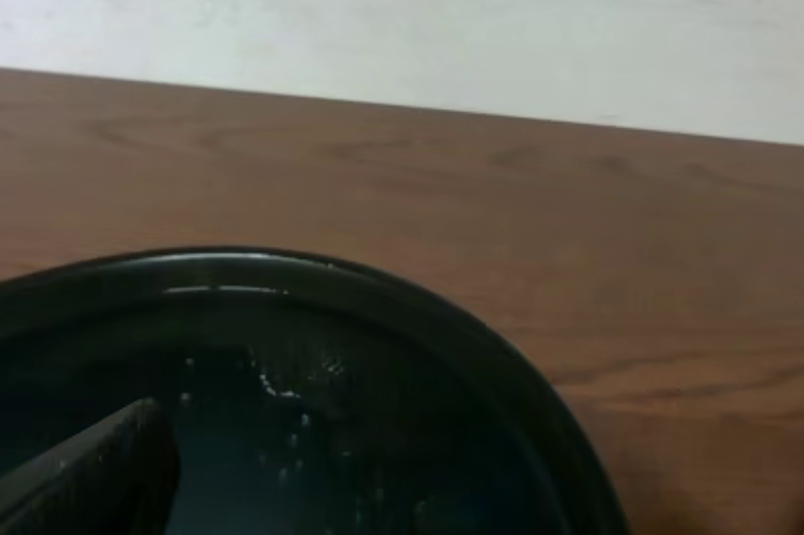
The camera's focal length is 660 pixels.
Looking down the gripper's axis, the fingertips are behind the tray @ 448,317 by 21.2 centimetres.
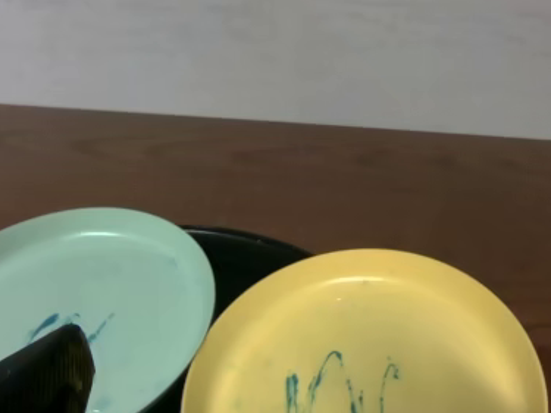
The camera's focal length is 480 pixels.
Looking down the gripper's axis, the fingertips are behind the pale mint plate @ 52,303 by 17.9 centimetres.
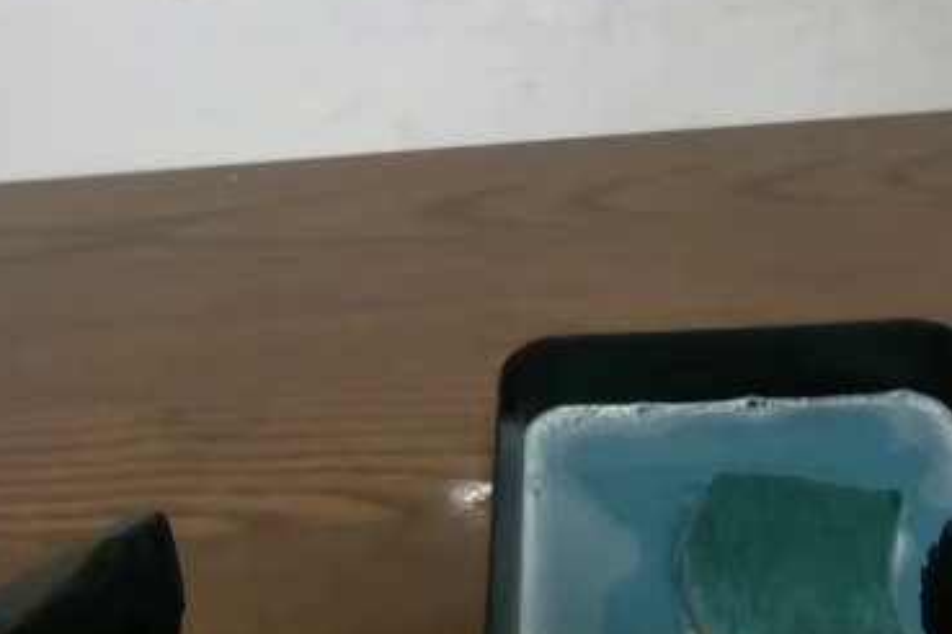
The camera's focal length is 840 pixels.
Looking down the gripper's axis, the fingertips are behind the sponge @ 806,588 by 11.5 centimetres.
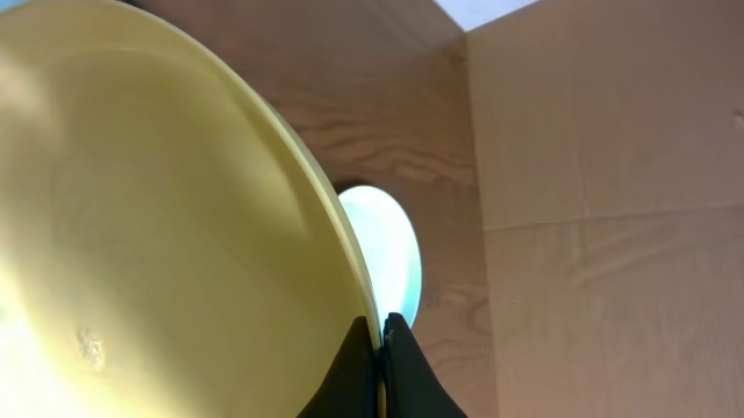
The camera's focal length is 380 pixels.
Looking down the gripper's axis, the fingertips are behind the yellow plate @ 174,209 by 3.7 centimetres.
